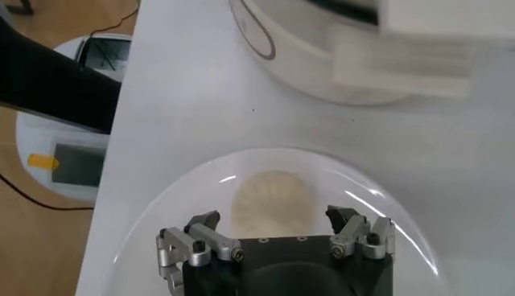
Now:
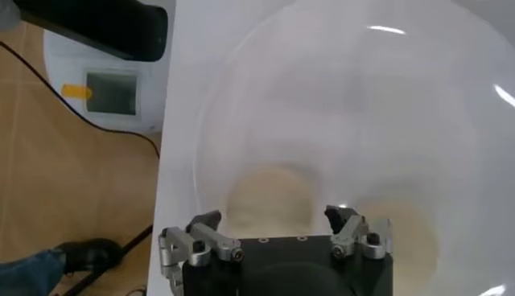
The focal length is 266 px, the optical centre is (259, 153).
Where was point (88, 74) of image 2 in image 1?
[58, 145]
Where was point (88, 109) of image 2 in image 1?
[53, 180]
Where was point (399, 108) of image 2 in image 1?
hidden
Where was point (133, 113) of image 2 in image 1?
[97, 186]
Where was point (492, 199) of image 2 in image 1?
out of view
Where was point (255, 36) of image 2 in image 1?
[173, 184]
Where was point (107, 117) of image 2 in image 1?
[72, 188]
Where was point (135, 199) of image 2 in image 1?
hidden
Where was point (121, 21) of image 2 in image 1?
[93, 101]
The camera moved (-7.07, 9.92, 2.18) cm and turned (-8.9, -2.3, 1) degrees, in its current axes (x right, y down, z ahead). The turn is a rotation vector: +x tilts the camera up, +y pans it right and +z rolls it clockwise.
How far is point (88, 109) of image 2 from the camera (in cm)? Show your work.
Match in image 1: (53, 180)
Lens distortion: small
Corrected for the turn = (53, 180) rotated by (8.9, 2.3, -1) degrees = (71, 142)
Shift in y = 142 - 109 = 33 px
Pixels from centre = 142 - 153 = -11 px
Depth = (focal length * move down - pixels from centre * move ahead) / shift = (266 * 9.92 - (-11) * 2.18) / 33 = (2638.72 - (-23.98)) / 33 = 2662.7 / 33 = 80.7 cm
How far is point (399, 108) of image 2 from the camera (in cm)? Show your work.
Match in image 1: hidden, so can't triangulate
Depth ~ 25.3 cm
